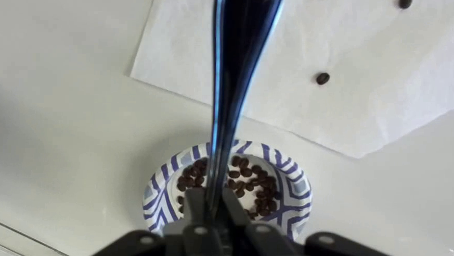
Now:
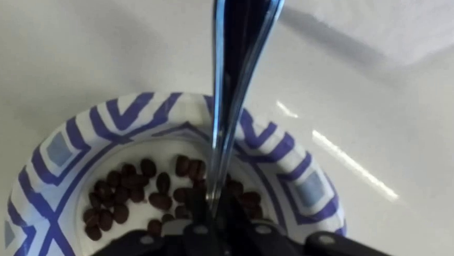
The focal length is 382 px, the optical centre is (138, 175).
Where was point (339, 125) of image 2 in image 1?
[327, 178]
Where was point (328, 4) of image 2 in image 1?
[322, 133]
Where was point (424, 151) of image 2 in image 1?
[367, 186]
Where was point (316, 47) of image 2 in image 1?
[316, 149]
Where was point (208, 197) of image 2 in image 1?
on the gripper
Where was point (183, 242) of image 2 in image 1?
on the gripper
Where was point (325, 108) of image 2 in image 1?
[321, 172]
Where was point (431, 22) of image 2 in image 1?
[369, 139]
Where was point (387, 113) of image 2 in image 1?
[350, 173]
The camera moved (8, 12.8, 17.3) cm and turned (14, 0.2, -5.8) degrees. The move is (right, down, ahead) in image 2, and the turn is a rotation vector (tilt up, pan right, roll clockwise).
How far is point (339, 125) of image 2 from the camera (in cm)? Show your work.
Match in image 1: (327, 178)
Lens distortion: small
Without the rotation = (327, 178) rotated by (-14, -0.2, 5.8) degrees = (327, 293)
Disparity in y = 293 - 125 = 168 px
Pixels from centre = 293 - 175 = 118 px
Depth = (focal length * move down - pixels from centre * move ahead) / disparity = (382 * 12.8 - 118 * 17.3) / 168 = (4889.6 - 2041.4) / 168 = 2848.2 / 168 = 17.0 cm
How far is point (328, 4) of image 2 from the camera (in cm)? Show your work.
Match in image 1: (322, 133)
Lens distortion: small
Without the rotation = (322, 133) rotated by (-14, -0.2, 5.8) degrees = (321, 246)
Disparity in y = 246 - 4 = 242 px
Pixels from centre = 246 - 175 = 71 px
Depth = (focal length * move down - pixels from centre * move ahead) / disparity = (382 * 12.8 - 71 * 17.3) / 242 = (4889.6 - 1228.3) / 242 = 3661.3 / 242 = 15.1 cm
